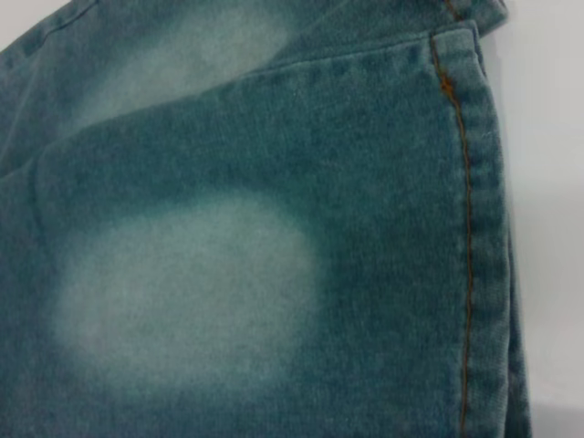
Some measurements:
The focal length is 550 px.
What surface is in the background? A plain white surface
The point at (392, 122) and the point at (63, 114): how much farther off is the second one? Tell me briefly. My estimate is 13.9 cm.
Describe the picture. A close-up of blue-green denim, likely jeans, with pale faded patches and orange-brown stitching along a hem.
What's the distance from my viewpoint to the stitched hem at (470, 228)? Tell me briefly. Estimated at 20.3 cm.
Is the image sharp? No, it looks soft and slightly blurry.
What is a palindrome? It is a word or phrase that reads the same forwards and backwards.
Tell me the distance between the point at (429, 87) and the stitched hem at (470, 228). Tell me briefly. They're about 5.6 cm apart.
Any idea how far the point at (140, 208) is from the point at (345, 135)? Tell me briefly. Straight line: 12.3 cm.
